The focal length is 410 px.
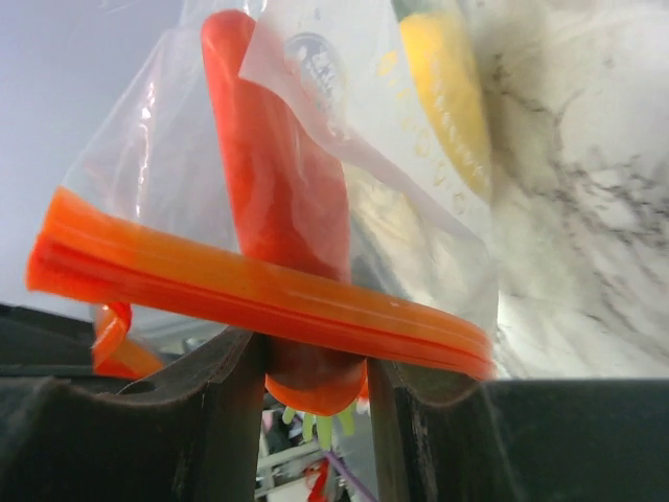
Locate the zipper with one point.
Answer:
(261, 289)

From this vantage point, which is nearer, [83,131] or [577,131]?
[577,131]

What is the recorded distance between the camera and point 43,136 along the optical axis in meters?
0.450

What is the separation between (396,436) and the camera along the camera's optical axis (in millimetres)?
70

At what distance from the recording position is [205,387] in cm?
7.2

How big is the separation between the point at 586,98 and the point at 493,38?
69mm

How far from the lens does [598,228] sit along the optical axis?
183 millimetres

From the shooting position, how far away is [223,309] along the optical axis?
0.271ft

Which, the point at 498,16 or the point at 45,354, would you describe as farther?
the point at 498,16

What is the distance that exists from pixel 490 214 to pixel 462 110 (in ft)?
0.217

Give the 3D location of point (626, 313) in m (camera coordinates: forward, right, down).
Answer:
(0.179, 0.128, 0.026)

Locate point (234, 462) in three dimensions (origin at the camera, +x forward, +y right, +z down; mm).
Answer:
(85, -21, 44)

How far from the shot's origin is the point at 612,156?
170mm

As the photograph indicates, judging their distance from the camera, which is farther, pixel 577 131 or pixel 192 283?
pixel 577 131

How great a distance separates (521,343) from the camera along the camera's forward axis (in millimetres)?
249

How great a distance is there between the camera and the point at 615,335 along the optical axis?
18.7cm

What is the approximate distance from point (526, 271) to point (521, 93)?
0.315 feet

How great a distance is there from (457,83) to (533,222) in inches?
3.35
